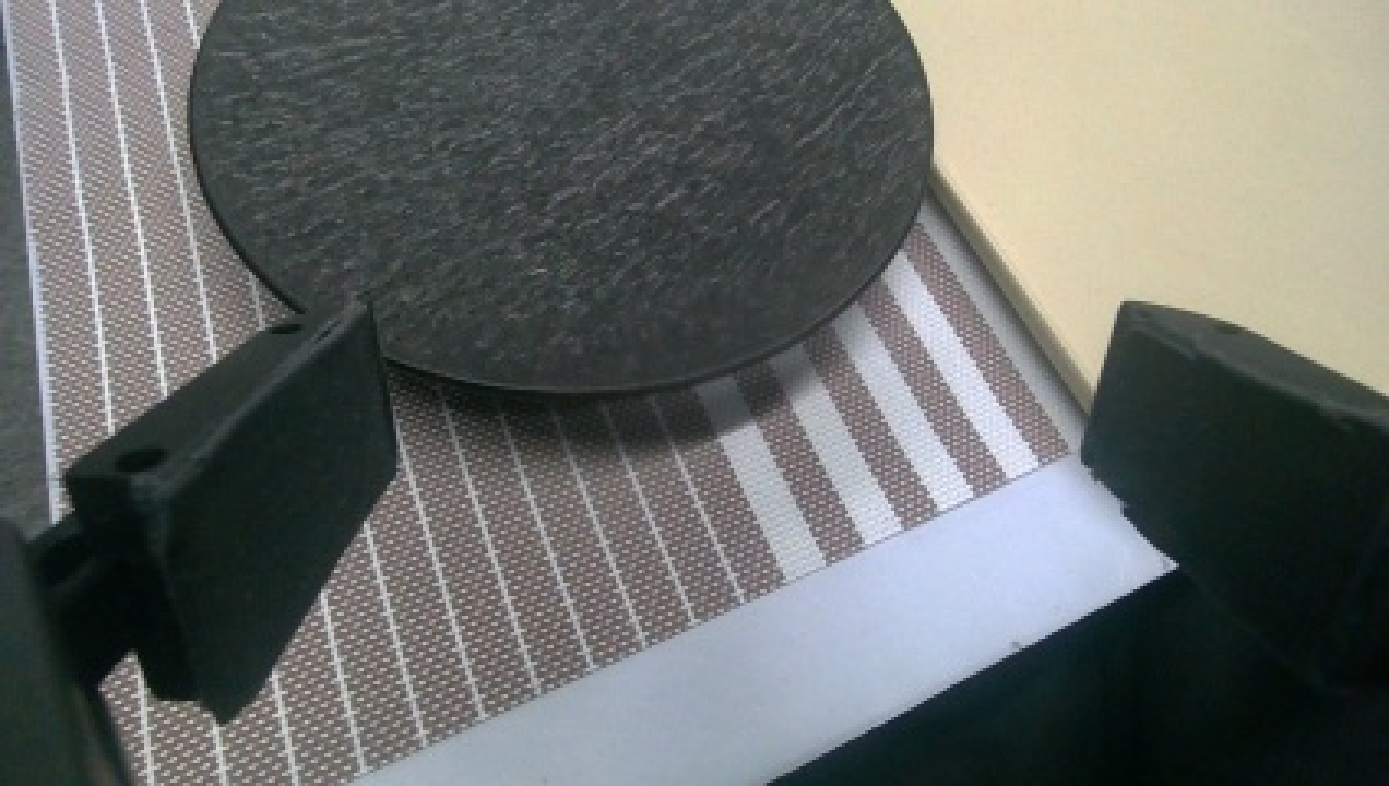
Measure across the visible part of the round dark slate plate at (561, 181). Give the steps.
Actual size ≈ 18.3 cm
Opposite edges: (208, 196), (922, 196)
Size in the image = 922 - 208 = 714 px
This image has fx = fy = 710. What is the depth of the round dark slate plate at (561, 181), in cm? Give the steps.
Distance = focal length × actual size / size in the image = 710 × 18.3 / 714 = 18.2 cm
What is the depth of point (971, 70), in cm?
24.4
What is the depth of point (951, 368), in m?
0.20
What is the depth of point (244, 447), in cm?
6.2
